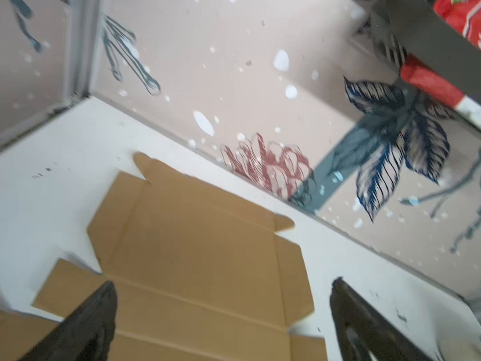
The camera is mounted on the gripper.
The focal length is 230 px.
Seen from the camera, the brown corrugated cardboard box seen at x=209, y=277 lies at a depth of 33.8 cm.
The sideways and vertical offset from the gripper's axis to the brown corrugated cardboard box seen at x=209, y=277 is 1.7 cm to the left and 21.0 cm down.
